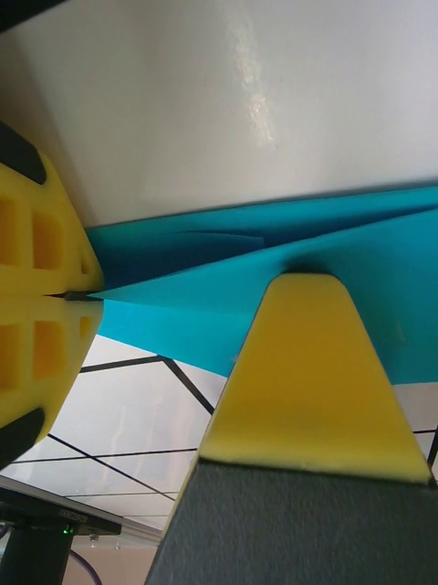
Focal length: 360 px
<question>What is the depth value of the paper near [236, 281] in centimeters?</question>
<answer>9.2</answer>
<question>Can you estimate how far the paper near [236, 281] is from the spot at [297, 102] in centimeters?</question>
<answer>4.3</answer>
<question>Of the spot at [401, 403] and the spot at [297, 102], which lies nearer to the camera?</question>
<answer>spot at [297, 102]</answer>
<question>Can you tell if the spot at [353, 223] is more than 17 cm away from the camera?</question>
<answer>Nope</answer>
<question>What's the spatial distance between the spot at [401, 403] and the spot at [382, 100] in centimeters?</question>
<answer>13.2</answer>
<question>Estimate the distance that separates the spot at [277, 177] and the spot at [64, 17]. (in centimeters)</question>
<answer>4.5</answer>
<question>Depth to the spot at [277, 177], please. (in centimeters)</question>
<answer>7.5</answer>
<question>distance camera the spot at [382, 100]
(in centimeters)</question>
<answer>6.2</answer>
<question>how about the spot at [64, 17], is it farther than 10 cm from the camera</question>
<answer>Nope</answer>
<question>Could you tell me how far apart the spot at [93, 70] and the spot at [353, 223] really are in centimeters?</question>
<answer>5.9</answer>
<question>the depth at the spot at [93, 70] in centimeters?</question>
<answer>6.0</answer>
